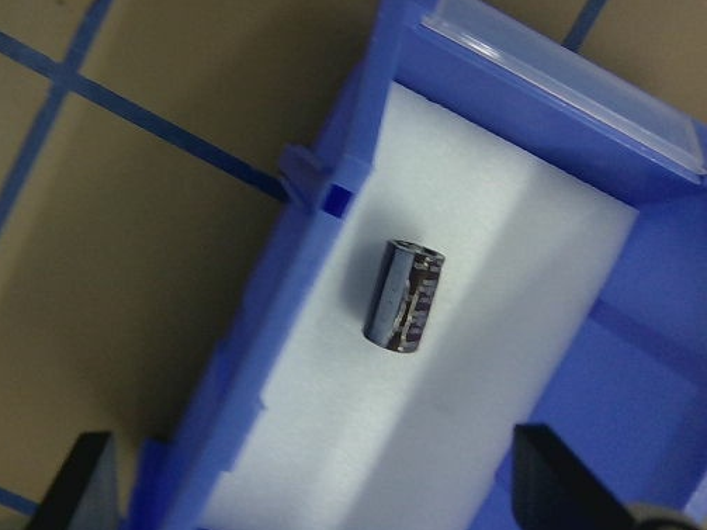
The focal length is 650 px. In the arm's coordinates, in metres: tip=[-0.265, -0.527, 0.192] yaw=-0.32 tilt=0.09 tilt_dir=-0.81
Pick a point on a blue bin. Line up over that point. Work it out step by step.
Blue bin: pixel (271, 329)
Spot straight below the gripper: (274, 325)
Gap right in the image ~ -0.001 m
Gap up in the image ~ -0.001 m
Image right, in the arm's axes = (cos(yaw), sin(yaw)) = (cos(-0.32), sin(-0.32)) = (0.949, -0.315)
Image up, in the arm's axes = (-sin(yaw), cos(yaw)) = (0.315, 0.949)
Move = gap right * image right + gap up * image up = -0.001 * (0.949, -0.315) + (-0.001) * (0.315, 0.949) = (-0.001, -0.001) m
Goal = tip + move = (-0.265, -0.527) + (-0.001, -0.001) = (-0.266, -0.528) m
Length of the move = sqrt((-0.001)**2 + (-0.001)**2) = 0.001 m
Lined up to begin with (within 0.02 m)? 0.001 < 0.02, so yes
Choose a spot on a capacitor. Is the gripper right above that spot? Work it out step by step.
Capacitor: pixel (405, 295)
Spot straight below the gripper: (274, 325)
Gap right in the image ~ 0.079 m
Gap up in the image ~ -0.018 m, after correcting for the viewing angle (in raw pixels, the point is above the landing spot)
Image right, in the arm's axes = (cos(yaw), sin(yaw)) = (cos(-0.32), sin(-0.32)) = (0.949, -0.315)
Image up, in the arm's axes = (-sin(yaw), cos(yaw)) = (0.315, 0.949)
Move = gap right * image right + gap up * image up = 0.079 * (0.949, -0.315) + (-0.018) * (0.315, 0.949) = (0.069, -0.042) m
Goal = tip + move = (-0.265, -0.527) + (0.069, -0.042) = (-0.196, -0.569) m
Length of the move = sqrt(0.069**2 + (-0.042)**2) = 0.081 m
Lined up (within 0.02 m)? 0.081 >= 0.02, so no
